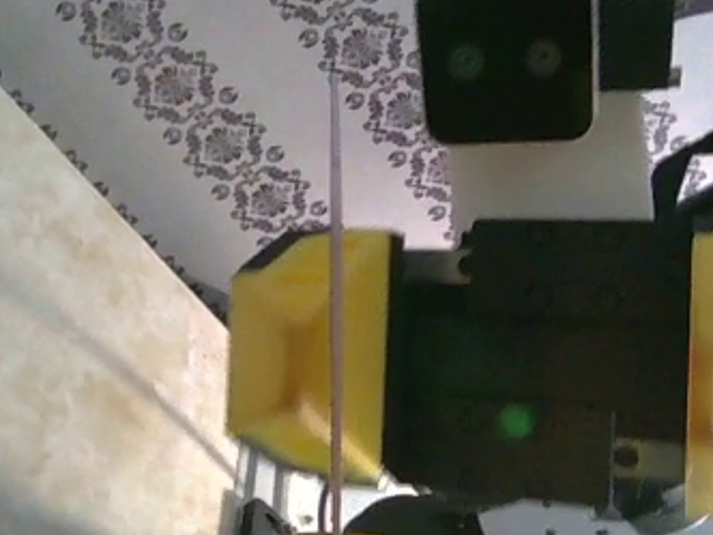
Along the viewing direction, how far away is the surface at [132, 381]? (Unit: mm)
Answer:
524 mm
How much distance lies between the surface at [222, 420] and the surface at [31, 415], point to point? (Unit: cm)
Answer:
18 cm
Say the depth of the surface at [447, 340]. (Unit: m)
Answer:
0.21 m
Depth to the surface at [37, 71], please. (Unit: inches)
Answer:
25 in
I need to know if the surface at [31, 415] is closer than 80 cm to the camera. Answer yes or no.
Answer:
yes
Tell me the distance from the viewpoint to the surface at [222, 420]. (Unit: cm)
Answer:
59 cm
